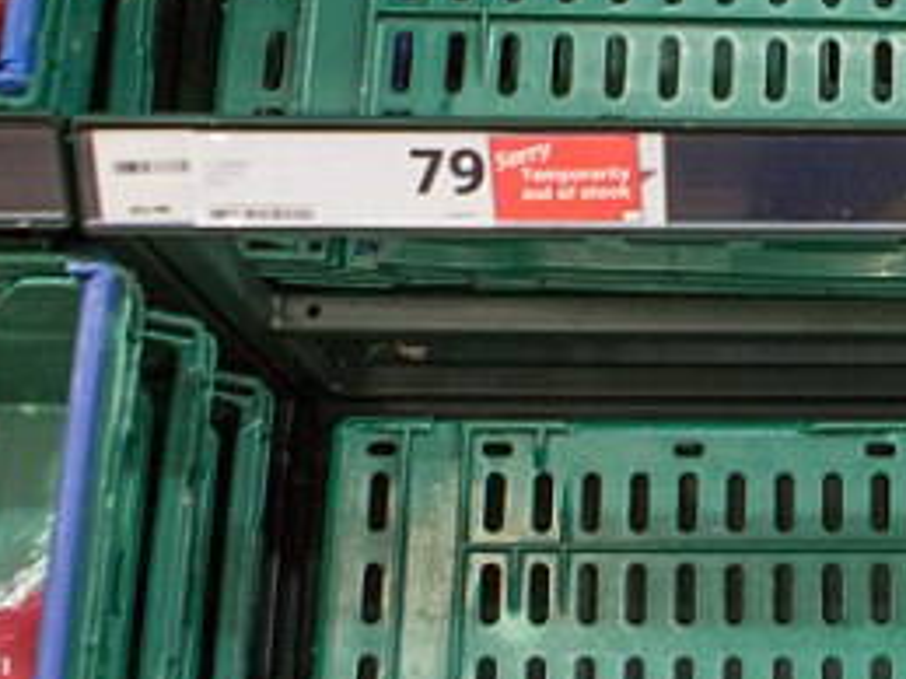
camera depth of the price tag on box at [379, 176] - 1.44 m
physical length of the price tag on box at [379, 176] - 0.25 m
